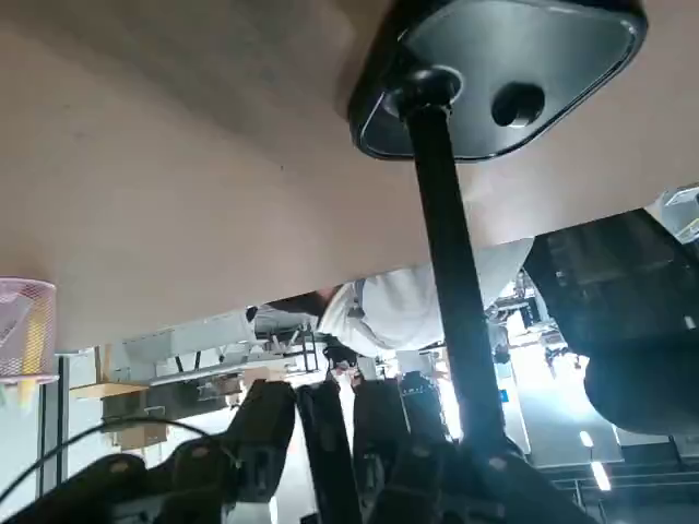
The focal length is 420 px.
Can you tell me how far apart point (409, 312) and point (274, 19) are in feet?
1.82

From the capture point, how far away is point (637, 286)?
91.1 cm

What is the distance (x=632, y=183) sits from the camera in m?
0.44

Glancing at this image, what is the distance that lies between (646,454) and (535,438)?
1175 millimetres

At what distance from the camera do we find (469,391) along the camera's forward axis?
171 millimetres

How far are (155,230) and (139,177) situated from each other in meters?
0.09

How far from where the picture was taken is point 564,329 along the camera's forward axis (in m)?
1.10

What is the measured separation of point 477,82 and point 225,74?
11.9 centimetres

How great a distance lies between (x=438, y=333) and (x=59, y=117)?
0.62 metres

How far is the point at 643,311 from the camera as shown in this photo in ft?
2.97

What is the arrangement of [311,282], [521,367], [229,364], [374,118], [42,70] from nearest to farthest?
[42,70] → [374,118] → [311,282] → [229,364] → [521,367]

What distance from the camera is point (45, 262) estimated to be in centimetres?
37.4

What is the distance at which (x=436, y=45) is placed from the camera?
0.580 feet

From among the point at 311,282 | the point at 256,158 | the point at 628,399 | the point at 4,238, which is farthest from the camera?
the point at 628,399

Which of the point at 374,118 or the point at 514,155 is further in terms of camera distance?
the point at 514,155

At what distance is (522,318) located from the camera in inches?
212.63

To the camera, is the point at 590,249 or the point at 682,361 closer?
the point at 682,361

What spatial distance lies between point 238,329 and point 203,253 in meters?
3.08

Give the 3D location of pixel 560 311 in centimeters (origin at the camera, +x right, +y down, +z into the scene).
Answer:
(54.9, 11.9, 111.1)

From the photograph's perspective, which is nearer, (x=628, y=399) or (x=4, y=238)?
(x=4, y=238)

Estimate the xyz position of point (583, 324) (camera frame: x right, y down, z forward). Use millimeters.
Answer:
(571, 144, 1038)

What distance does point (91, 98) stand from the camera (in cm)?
19.4

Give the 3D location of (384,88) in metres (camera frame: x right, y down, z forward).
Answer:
(0.015, -0.084, 0.199)
